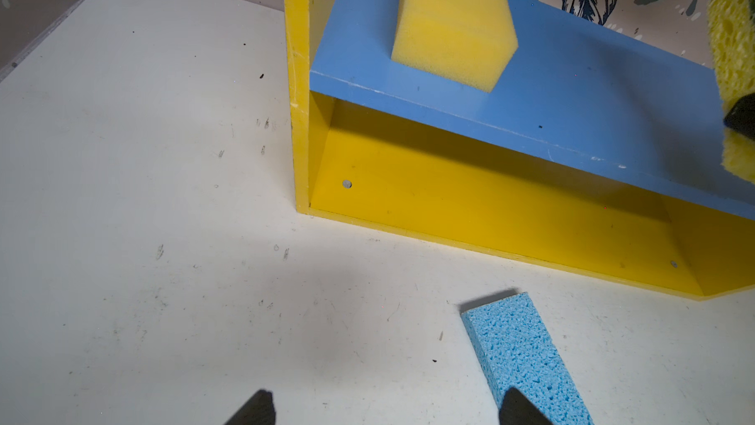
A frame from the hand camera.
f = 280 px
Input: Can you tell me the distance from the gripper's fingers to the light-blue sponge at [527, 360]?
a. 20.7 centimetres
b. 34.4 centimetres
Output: a
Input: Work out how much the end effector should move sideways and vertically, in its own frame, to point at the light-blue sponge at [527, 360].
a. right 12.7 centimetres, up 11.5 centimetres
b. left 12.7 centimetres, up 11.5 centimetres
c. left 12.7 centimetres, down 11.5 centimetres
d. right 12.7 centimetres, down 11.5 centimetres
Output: d
